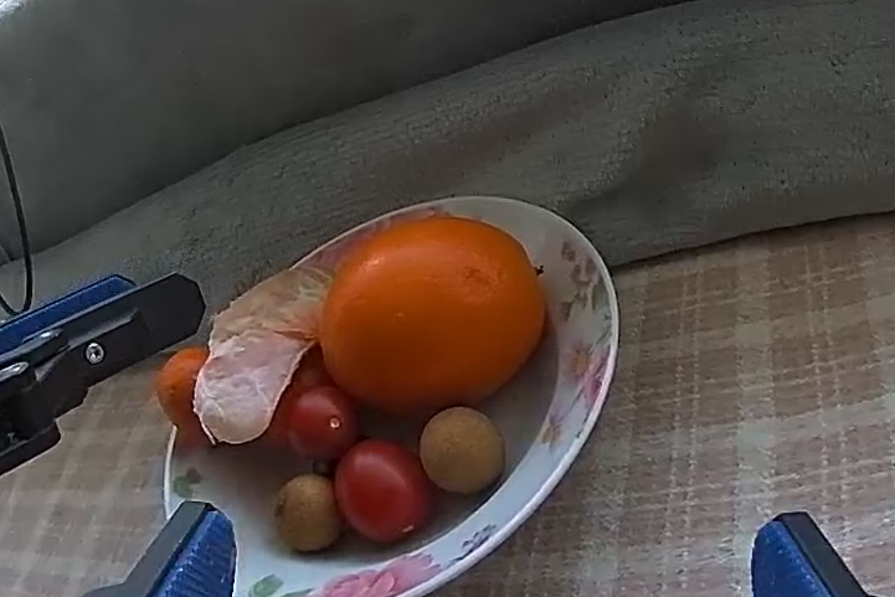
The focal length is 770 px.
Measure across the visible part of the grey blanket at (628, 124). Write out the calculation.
Actual span ~ 8.8 cm
Endpoints: (610, 23), (652, 255)
Span in the image = sqrt((652 - 610)**2 + (255 - 23)**2) = 236 px
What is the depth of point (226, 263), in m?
0.334
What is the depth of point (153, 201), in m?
0.354
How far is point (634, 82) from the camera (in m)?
0.259
